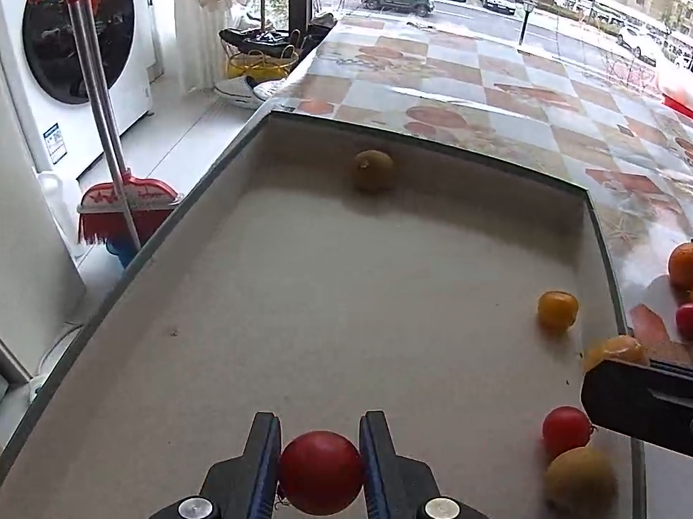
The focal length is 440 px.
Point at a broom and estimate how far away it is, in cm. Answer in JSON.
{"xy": [116, 196], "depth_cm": 79.1}
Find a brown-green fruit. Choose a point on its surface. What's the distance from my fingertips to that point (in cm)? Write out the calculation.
Where the fingertips would meet: pixel (319, 427), depth ≈ 13.1 cm
Brown-green fruit: pixel (372, 170), depth ≈ 25.0 cm
Forward = object depth - fingertip depth = 25.0 - 13.1 = 11.9 cm
Right of the fingertips ≈ 3.1 cm
Down from the fingertips ≈ -11.9 cm
Total distance = √(forward² + right² + down²) = √(11.9² + 3.1² + (-11.9)²) = 17.1 cm
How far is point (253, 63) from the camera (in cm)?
140.1
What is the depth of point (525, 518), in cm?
14.3
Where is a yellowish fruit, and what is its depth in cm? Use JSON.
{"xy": [579, 479], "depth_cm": 13.3}
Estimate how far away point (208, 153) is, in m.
1.277
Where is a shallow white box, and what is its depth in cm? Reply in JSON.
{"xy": [288, 280], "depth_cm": 21.3}
